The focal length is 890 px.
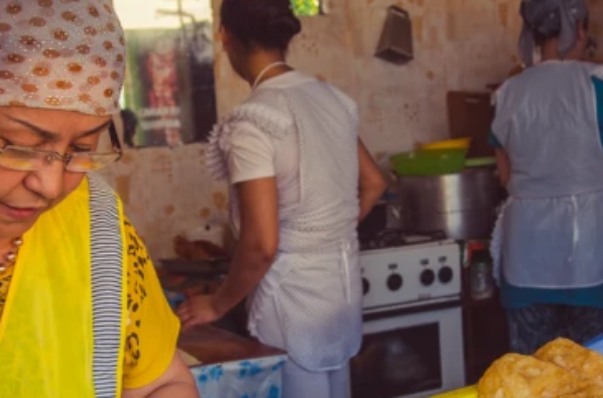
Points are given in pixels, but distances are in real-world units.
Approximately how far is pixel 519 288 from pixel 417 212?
91 centimetres

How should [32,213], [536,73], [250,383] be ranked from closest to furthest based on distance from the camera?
[32,213]
[250,383]
[536,73]

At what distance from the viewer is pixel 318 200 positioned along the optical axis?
303 cm

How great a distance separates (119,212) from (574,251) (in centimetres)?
254

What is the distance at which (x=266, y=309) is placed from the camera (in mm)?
3053

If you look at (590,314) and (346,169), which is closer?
(346,169)

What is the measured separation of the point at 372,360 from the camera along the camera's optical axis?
13.2 ft

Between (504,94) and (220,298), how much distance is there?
63.7 inches

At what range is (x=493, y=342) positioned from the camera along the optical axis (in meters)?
4.71

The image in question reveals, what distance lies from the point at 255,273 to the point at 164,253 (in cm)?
180

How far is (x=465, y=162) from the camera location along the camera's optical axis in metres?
4.74

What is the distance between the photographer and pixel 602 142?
3693 mm

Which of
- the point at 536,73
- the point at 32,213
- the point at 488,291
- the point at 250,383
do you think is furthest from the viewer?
the point at 488,291

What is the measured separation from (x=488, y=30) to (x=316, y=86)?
8.93ft

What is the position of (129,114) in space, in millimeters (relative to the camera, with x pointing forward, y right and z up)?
(4539, -870, 427)

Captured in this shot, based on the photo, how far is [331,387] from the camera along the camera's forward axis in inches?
124

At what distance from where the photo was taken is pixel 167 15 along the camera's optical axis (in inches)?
180

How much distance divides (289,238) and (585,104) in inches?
56.7

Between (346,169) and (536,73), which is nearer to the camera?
(346,169)

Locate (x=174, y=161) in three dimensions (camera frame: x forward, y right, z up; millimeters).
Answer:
(4652, -661, 197)

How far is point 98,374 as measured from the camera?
150cm

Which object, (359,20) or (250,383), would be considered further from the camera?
(359,20)

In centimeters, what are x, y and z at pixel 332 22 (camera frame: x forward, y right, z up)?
(498, 17, 98)
